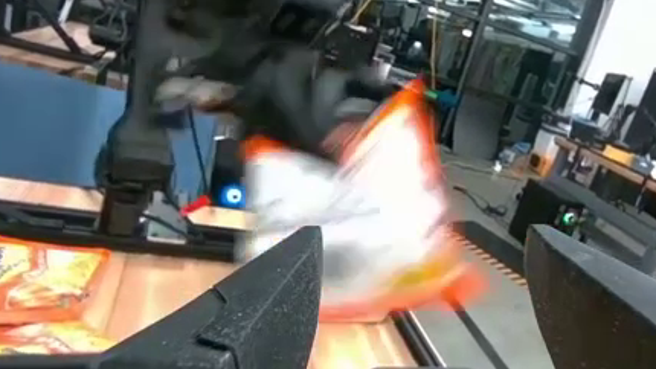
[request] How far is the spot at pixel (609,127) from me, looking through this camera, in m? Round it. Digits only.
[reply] 3.4
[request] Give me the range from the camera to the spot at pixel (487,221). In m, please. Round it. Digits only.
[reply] 3.8
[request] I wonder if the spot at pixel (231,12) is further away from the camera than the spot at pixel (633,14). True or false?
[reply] false
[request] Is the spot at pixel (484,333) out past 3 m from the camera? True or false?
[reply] false
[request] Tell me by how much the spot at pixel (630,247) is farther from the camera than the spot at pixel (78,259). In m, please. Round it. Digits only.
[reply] 2.5
